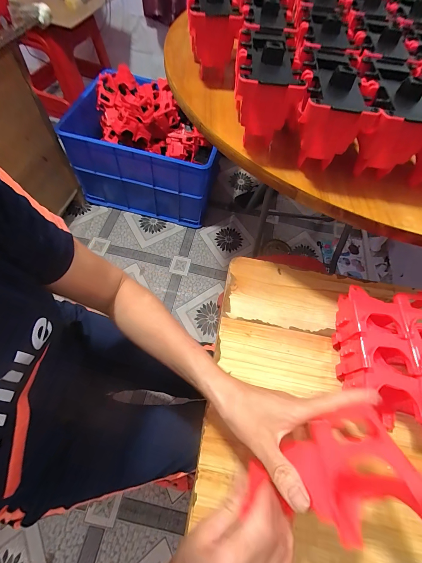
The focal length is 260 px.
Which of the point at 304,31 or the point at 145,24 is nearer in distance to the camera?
the point at 304,31

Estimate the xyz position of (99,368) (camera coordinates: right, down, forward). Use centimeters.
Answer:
(-21.4, 16.7, 49.4)

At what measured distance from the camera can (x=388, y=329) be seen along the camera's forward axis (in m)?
0.379

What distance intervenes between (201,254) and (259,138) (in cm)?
80.6

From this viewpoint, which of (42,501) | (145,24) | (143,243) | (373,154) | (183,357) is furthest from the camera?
(145,24)

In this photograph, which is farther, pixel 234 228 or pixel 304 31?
pixel 234 228

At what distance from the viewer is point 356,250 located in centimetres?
122.4

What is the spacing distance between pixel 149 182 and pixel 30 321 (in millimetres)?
911

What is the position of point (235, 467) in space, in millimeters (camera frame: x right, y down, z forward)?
(33, 242, 336)

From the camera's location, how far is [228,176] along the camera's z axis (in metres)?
1.428

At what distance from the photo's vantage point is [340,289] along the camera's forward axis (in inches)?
19.15

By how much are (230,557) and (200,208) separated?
106.5 cm

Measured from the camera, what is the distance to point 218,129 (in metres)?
0.393

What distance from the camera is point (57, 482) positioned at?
41.2cm

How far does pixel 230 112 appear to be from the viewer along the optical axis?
0.404 metres

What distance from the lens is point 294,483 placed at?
206 millimetres

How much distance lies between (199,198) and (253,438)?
976 millimetres

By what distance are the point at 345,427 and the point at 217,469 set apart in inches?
7.36

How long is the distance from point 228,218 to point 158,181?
400 mm

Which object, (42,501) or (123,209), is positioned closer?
(42,501)

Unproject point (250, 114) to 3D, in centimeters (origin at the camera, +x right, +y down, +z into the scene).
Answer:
(5.1, -21.6, 33.4)

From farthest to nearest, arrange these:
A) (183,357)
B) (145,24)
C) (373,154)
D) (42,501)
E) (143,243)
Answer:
(145,24)
(143,243)
(42,501)
(373,154)
(183,357)

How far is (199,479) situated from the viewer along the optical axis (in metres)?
0.327
